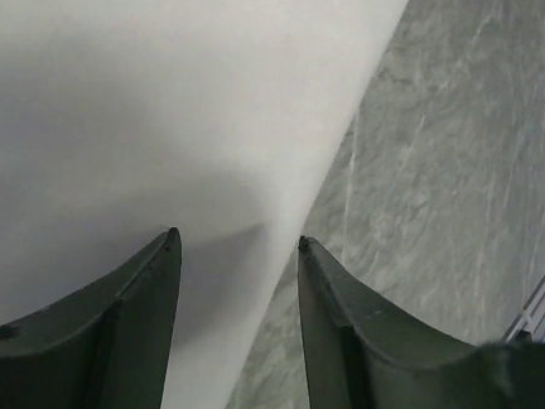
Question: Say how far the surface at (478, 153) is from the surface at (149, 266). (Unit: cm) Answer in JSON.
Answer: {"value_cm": 38.5}

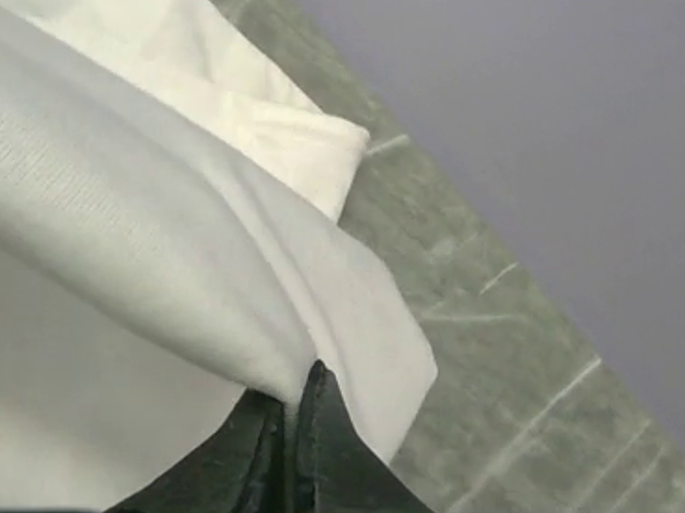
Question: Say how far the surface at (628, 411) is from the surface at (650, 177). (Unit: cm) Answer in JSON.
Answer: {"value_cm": 13.7}

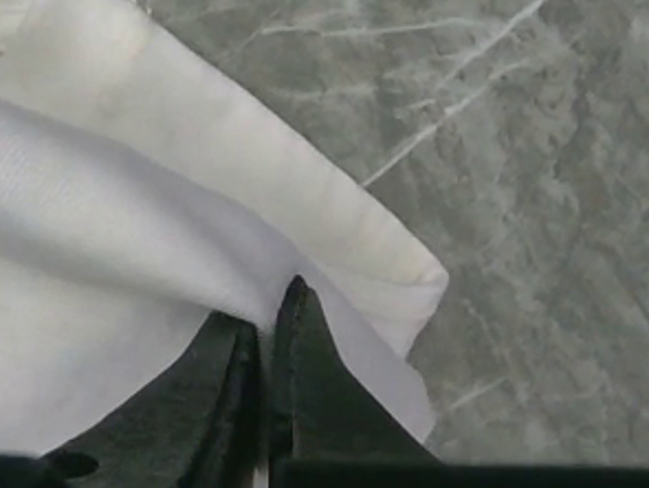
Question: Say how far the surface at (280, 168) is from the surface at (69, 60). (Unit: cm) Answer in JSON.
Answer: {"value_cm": 5.7}

